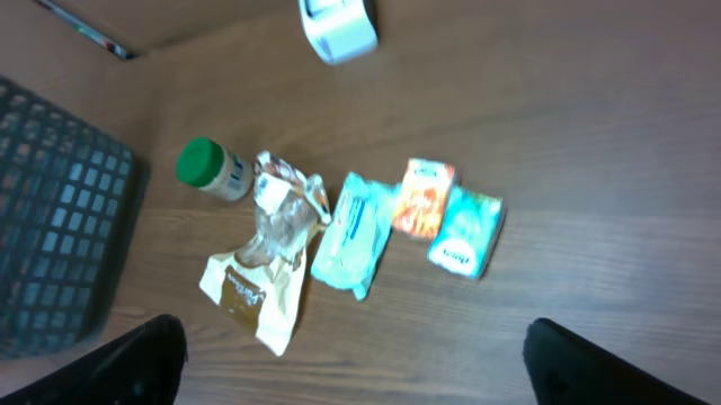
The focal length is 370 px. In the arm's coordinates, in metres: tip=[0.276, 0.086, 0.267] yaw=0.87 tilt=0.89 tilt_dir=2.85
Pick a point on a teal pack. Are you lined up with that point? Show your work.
Teal pack: at (356, 235)
Spot straight below the gripper: (494, 340)
Offset right in the image: about -0.128 m
Offset up in the image: about 0.107 m
Image right, in the arm's axes = (cos(yaw), sin(yaw)) = (cos(0.87), sin(0.87)) = (0.645, 0.764)
Image up, in the arm's axes = (-sin(yaw), cos(yaw)) = (-0.764, 0.645)
Move = offset right * image right + offset up * image up = -0.128 * (0.645, 0.764) + 0.107 * (-0.764, 0.645) = (-0.164, -0.029) m
Goal = tip + move = (0.276, 0.086) + (-0.164, -0.029) = (0.112, 0.057) m
Distance to move = sqrt((-0.164)^2 + (-0.029)^2) = 0.167 m
Lined up (within 0.02 m)? 0.167 >= 0.02, so no
